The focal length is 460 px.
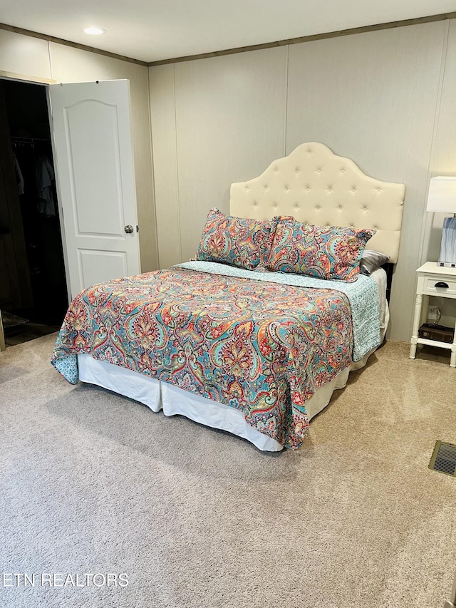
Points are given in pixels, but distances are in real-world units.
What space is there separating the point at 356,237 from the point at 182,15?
199cm

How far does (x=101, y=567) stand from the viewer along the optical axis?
5.72 ft

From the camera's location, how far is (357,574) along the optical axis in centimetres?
170

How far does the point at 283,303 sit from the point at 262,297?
0.20 m

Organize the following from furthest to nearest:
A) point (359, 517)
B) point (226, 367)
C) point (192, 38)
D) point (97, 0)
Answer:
point (192, 38)
point (97, 0)
point (226, 367)
point (359, 517)

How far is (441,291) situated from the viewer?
3.33m

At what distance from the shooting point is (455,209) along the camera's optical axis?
3.17m

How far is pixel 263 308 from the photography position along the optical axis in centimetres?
263

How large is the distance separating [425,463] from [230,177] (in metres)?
3.12

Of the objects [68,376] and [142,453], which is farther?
[68,376]

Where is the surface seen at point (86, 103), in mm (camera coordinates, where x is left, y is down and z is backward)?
(1172, -1659, -3836)

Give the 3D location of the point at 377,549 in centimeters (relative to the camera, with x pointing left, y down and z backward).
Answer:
(-58, 96, -180)

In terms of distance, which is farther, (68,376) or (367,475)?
(68,376)

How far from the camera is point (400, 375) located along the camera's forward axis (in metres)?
3.34

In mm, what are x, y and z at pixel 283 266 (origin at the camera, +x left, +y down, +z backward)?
(-427, -288, -3535)

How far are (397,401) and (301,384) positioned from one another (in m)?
0.93

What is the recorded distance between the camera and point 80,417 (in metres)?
2.82

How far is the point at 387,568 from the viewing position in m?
1.72

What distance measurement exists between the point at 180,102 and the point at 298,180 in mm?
1527

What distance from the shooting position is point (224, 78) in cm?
428

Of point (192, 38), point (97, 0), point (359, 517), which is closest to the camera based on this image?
point (359, 517)

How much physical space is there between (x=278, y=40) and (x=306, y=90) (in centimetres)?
47

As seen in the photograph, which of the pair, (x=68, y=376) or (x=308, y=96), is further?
(x=308, y=96)
